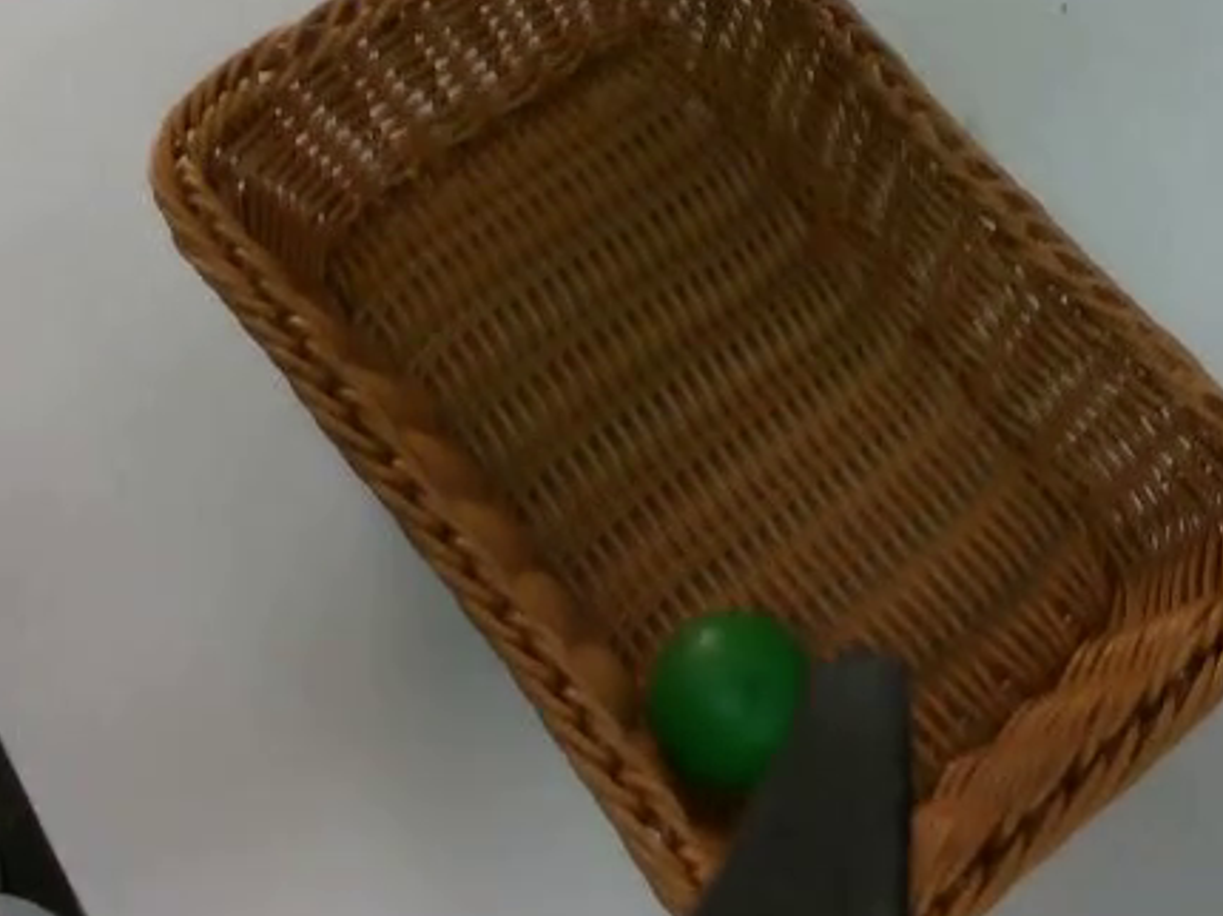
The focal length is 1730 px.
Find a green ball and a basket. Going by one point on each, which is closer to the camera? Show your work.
Green ball: pixel (732, 672), depth ≈ 41.6 cm
Basket: pixel (635, 274), depth ≈ 51.9 cm
Comparison: 41.6 < 51.9
Closer: green ball
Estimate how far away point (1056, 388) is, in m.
0.486
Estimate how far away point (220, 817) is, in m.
0.443
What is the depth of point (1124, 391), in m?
0.468
